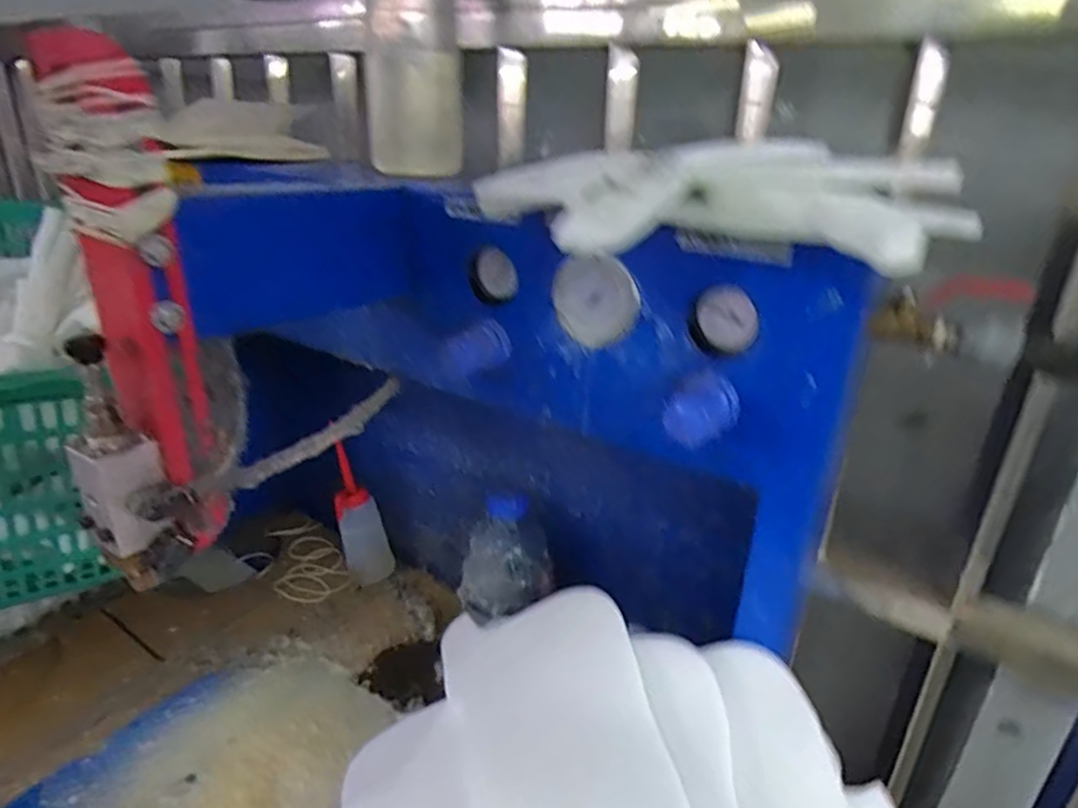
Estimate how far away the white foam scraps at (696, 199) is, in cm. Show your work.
Edge pixels: (473, 183), (979, 222)
Physical size ≈ 25.9 cm
Apparent size = √((979 − 473)² + (222 − 183)²) = 508 px
Focal length ≈ 640 px
Distance from the camera = focal length × physical size / apparent size = 640 × 25.9 / 508 = 32.6 cm
